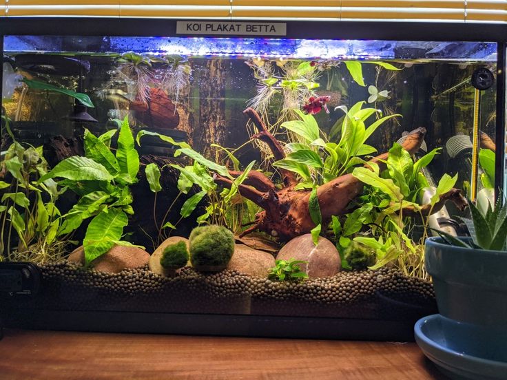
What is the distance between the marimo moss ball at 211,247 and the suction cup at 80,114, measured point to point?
8.9in.

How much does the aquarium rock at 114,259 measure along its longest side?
3.5in.

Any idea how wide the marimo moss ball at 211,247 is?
2.0in.

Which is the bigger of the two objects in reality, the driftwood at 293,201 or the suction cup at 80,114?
The driftwood.

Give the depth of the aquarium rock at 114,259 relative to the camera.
21.2in.

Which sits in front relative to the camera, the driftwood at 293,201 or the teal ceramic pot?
The teal ceramic pot.

